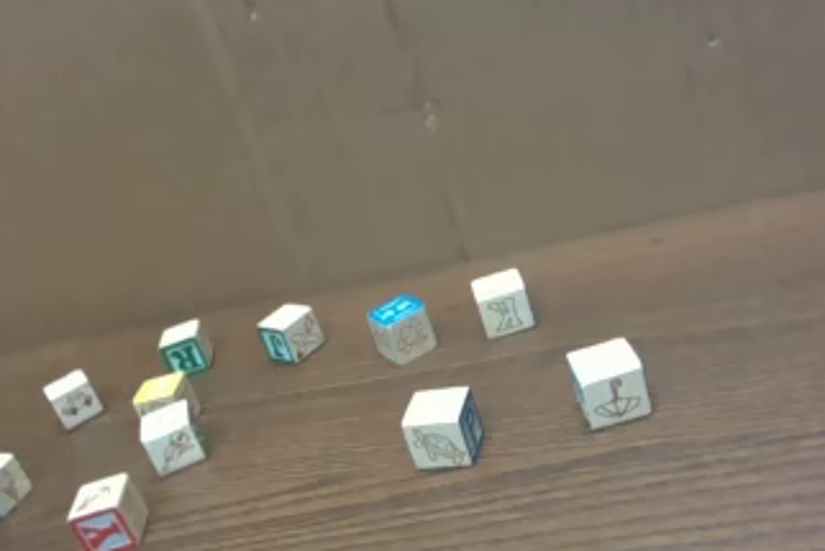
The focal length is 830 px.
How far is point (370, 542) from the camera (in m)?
0.39
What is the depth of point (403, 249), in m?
0.66
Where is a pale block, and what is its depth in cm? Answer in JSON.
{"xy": [605, 367], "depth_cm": 39.6}
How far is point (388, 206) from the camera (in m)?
0.64
